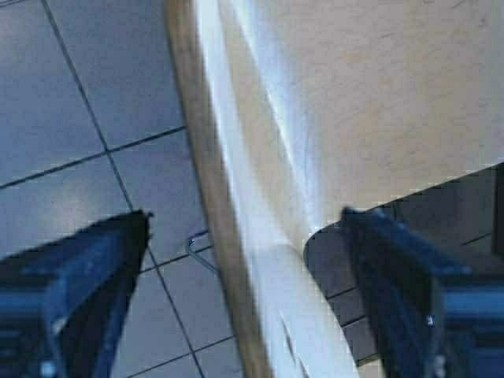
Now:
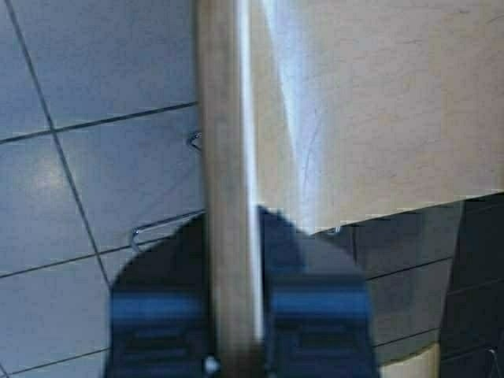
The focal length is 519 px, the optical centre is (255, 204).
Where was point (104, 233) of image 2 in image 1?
[162, 246]
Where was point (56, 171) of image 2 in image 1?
[114, 190]
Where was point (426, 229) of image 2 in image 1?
[464, 208]
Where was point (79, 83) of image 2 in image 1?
[128, 103]
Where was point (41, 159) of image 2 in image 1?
[97, 181]
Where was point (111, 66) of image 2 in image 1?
[156, 84]
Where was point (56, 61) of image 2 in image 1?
[106, 86]
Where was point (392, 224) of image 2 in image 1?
[431, 206]
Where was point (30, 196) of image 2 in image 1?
[89, 217]
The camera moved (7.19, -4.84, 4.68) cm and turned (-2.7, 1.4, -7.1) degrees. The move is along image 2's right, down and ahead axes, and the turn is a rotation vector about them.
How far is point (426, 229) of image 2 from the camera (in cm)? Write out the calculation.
In image 1: (464, 208)
Lens distortion: small
Corrected for the turn = (464, 208) rotated by (2.7, -1.4, 7.1) degrees = (449, 208)
Disparity in x = 449 − 426 = 23 px
Pixels from centre = 449 − 255 = 194 px
Depth = (focal length × move right − pixels from centre × move ahead) ÷ disparity = (519 × 7.19 − 194 × 4.68) ÷ 23 = (3731.61 − 907.92) ÷ 23 = 2823.69 ÷ 23 = 122.8 cm
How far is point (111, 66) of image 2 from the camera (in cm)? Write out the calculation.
In image 1: (156, 84)
Lens distortion: small
Corrected for the turn = (156, 84) rotated by (2.7, -1.4, 7.1) degrees = (159, 45)
Disparity in x = 159 − 111 = 48 px
Pixels from centre = 159 − 255 = -96 px
Depth = (focal length × move right − pixels from centre × move ahead) ÷ disparity = (519 × 7.19 − (-96) × 4.68) ÷ 48 = (3731.61 − (-449.28)) ÷ 48 = 4180.89 ÷ 48 = 87.1 cm
